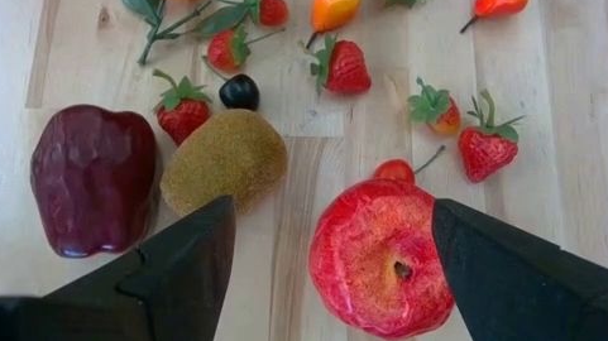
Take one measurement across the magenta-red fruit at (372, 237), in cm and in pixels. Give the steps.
True span ≈ 7.2 cm
Opposite edges: (362, 182), (392, 340)
Apparent span = √((392 − 362)² + (340 − 182)²) = 161 px
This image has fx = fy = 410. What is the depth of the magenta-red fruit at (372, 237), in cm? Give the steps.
Depth = focal length × true span ÷ apparent span = 410 × 7.2 ÷ 161 = 18.3 cm
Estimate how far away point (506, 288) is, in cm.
7.5
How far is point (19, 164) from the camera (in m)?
0.270
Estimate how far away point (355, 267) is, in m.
0.184
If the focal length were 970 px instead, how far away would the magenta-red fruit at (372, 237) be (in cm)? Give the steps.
Depth = focal length × true span ÷ apparent span = 970 × 7.2 ÷ 161 = 43.4 cm
